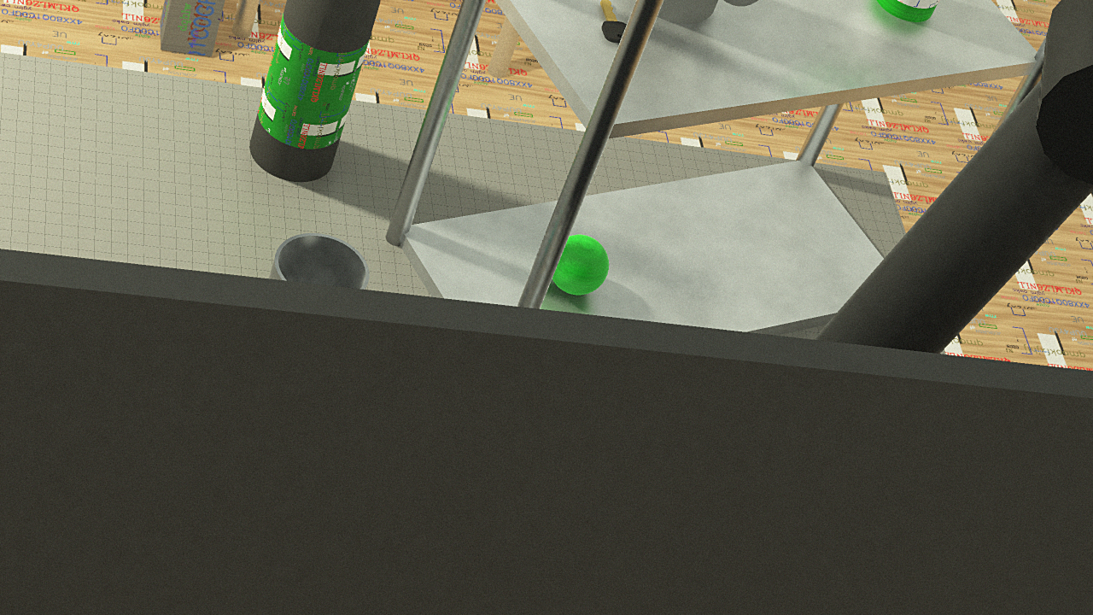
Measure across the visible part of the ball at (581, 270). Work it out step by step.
True span: about 5.1 cm
Endpoints: (572, 293), (594, 239)
Apparent span = sqrt((594 - 572)^2 + (293 - 239)^2) = 58 px
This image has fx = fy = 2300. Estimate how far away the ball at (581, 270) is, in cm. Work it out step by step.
Distance from the camera = focal length * true span / apparent span = 2300 * 5.1 / 58 = 202.2 cm
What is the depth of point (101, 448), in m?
1.118
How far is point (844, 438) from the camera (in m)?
1.184
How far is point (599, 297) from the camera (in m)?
2.016
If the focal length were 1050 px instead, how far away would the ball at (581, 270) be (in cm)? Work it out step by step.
Distance from the camera = focal length * true span / apparent span = 1050 * 5.1 / 58 = 92.3 cm
